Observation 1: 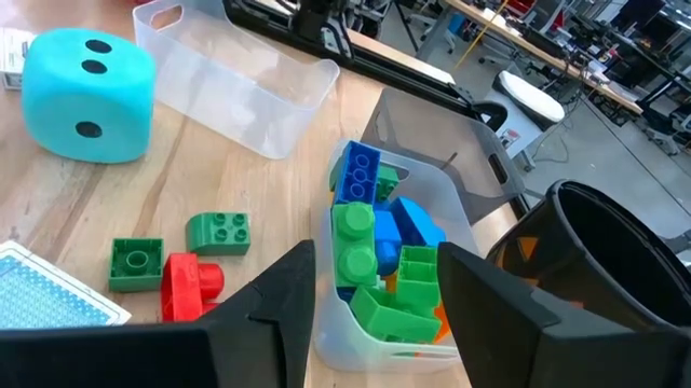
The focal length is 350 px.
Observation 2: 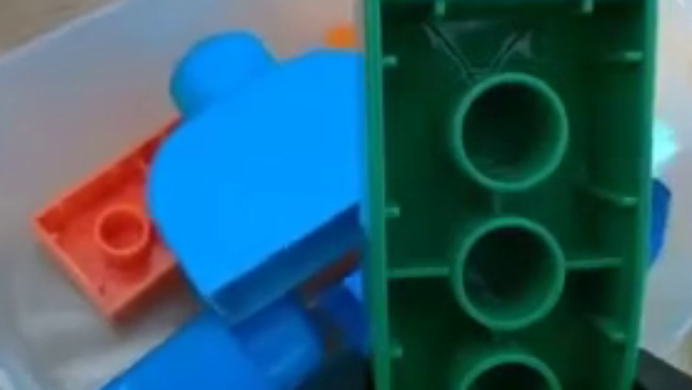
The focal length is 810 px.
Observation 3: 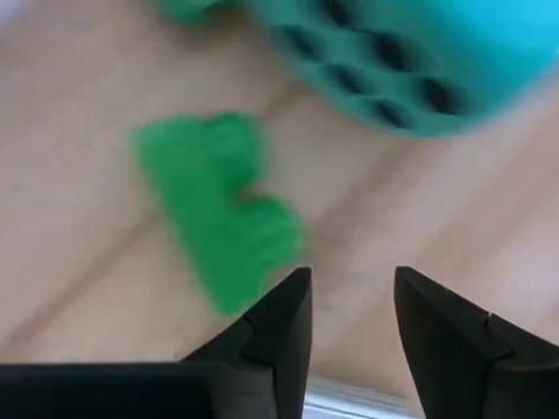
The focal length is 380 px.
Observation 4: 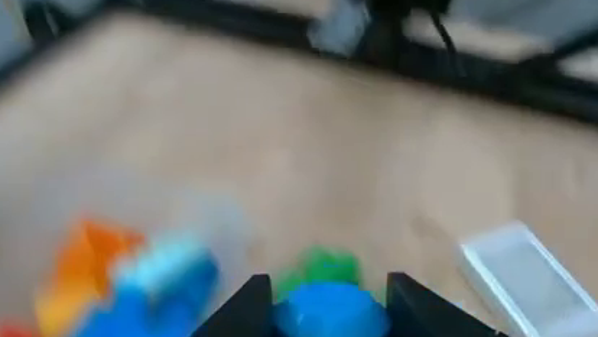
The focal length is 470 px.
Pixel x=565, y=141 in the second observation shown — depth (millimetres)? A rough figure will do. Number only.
99
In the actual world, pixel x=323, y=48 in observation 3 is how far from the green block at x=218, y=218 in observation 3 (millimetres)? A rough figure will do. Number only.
65
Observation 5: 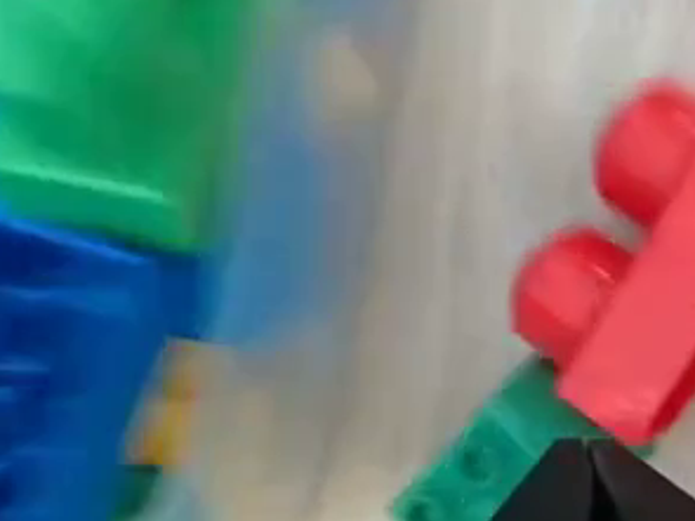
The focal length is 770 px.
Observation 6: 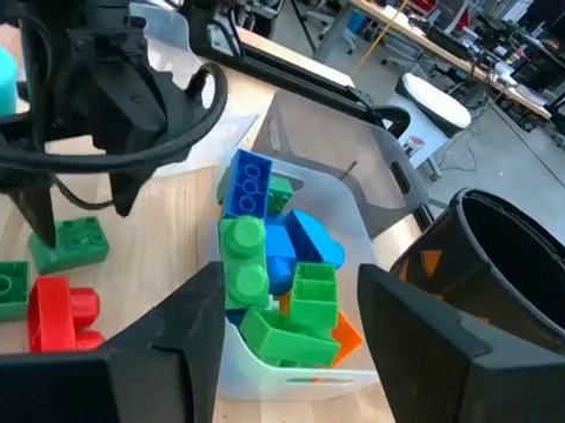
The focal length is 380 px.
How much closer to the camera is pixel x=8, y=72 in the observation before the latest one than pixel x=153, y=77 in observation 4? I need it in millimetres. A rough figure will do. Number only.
405
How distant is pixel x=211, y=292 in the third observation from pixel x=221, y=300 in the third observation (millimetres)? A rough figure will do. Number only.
5
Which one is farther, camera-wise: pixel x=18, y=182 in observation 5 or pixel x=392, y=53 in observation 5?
pixel x=392, y=53 in observation 5
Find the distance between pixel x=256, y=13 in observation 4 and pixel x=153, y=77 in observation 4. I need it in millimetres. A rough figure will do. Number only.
177
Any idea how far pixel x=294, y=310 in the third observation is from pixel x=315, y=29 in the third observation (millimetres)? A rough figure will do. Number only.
79
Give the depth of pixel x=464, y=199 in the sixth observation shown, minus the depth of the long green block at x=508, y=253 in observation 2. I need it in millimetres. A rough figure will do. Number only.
282
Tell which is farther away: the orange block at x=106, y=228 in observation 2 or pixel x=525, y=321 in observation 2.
orange block at x=106, y=228 in observation 2
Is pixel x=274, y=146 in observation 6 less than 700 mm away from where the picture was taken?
Yes
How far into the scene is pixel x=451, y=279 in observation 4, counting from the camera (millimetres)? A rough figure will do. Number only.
367
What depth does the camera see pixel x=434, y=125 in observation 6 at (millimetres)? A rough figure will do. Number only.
2063
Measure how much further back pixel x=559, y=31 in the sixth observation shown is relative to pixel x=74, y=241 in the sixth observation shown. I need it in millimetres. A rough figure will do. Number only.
4234
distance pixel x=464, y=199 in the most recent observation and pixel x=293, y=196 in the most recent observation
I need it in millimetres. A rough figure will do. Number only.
167
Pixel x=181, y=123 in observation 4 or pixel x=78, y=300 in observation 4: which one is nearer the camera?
pixel x=78, y=300 in observation 4
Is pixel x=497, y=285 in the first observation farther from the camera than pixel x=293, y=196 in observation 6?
No
